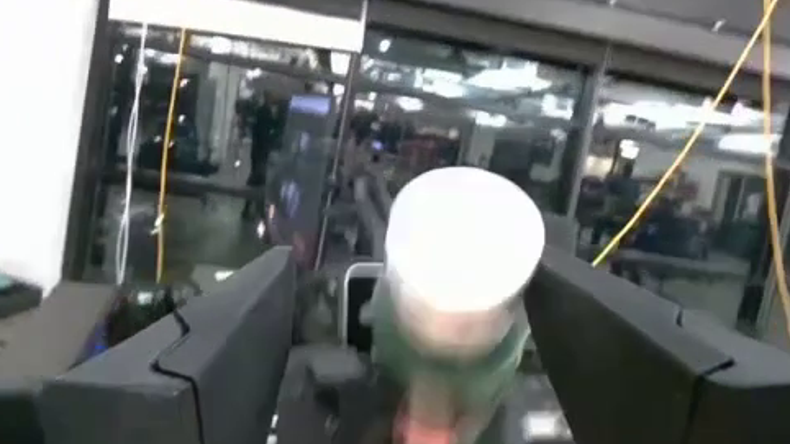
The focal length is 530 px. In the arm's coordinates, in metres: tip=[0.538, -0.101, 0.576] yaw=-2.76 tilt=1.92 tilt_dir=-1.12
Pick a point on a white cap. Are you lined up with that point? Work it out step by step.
White cap: at (464, 230)
Where the gripper would land, going straight down: (406, 336)
Offset right in the image ≈ 0.005 m
Offset up in the image ≈ -0.012 m (measured parallel to the ground, though from here the point appears above the landing spot)
Image right, in the arm's axes = (cos(yaw), sin(yaw)) = (cos(-2.76), sin(-2.76)) = (-0.928, -0.372)
Image up, in the arm's axes = (-sin(yaw), cos(yaw)) = (0.372, -0.928)
Move = offset right × image right + offset up × image up = 0.005 × (-0.928, -0.372) + (-0.012) × (0.372, -0.928) = (-0.009, 0.009) m
Goal = tip + move = (0.538, -0.101) + (-0.009, 0.009) = (0.529, -0.092) m
Distance to move = √((-0.009)² + 0.009²) = 0.013 m
Lined up (within 0.02 m)? 0.013 < 0.02, so yes
